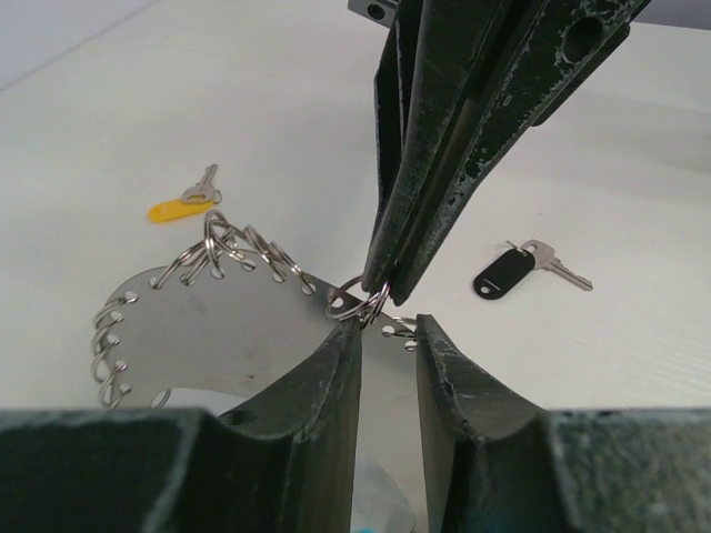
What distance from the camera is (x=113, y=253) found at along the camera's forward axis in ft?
1.140

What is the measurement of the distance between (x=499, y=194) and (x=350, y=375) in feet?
0.952

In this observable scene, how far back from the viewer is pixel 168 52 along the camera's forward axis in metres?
0.559

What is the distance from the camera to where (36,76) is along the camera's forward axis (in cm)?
53.9

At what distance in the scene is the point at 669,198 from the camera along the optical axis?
340 mm

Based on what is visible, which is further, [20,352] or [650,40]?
[650,40]

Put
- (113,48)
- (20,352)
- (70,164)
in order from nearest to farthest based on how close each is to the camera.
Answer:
1. (20,352)
2. (70,164)
3. (113,48)

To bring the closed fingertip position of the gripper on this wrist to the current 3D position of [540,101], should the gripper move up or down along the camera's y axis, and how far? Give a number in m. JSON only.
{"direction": "up", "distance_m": 0.057}

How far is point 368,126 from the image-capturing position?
0.431 meters

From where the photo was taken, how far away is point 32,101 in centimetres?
50.0

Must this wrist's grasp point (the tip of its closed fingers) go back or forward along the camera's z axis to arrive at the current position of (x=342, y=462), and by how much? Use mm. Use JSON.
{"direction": "back", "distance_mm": 65}

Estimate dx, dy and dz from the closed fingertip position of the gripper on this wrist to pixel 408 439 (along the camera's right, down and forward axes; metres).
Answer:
(0.017, 0.069, 0.091)

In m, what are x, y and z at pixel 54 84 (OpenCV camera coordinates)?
(-0.310, -0.188, 0.521)

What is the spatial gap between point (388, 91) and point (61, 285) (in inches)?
10.91

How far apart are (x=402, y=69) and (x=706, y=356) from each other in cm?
24.2

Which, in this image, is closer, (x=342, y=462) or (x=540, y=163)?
(x=342, y=462)

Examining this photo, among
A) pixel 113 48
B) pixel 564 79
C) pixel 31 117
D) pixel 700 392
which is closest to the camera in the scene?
pixel 564 79

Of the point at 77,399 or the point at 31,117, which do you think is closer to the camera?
the point at 77,399

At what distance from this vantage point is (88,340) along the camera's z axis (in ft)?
0.983

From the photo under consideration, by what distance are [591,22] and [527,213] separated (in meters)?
0.253

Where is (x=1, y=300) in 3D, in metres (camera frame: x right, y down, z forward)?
(-0.228, 0.022, 0.328)

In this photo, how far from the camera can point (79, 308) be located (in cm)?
31.7

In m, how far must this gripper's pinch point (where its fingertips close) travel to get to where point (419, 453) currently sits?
0.114

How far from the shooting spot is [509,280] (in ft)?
0.978

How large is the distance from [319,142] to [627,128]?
27.0cm

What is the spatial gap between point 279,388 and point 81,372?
0.242 m

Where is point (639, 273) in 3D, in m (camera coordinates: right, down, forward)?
(0.185, 0.005, 0.296)
